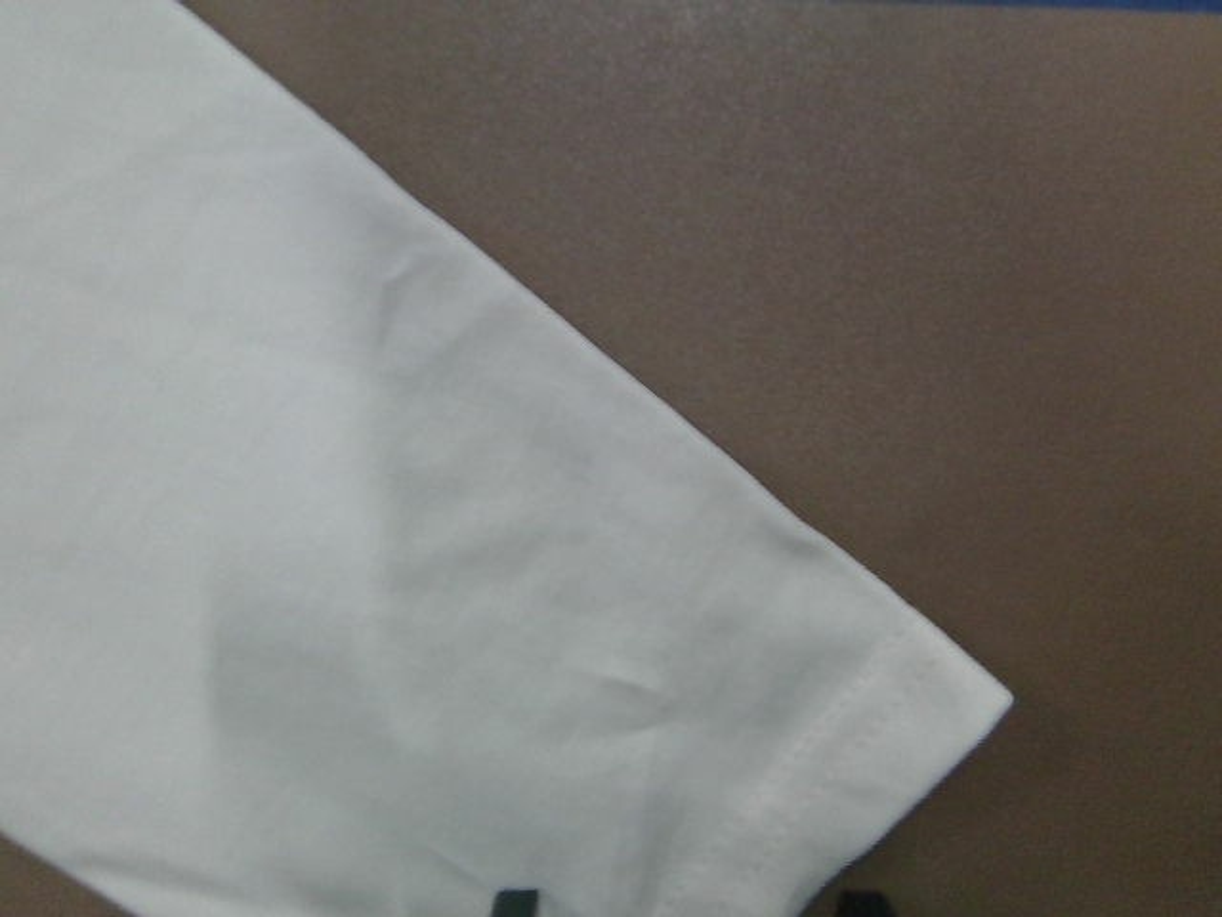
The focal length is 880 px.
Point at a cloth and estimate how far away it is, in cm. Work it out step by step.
Location: (396, 616)
Edges: (75, 875), (544, 306)
Size in the image = √((544 − 75)² + (875 − 306)²) = 737 px
Physical size ≈ 12.7 cm
Distance = focal length × physical size / size in the image = 880 × 12.7 / 737 = 15.2 cm
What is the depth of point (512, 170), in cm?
14.6
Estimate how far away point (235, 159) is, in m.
0.15
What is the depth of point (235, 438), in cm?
14.8
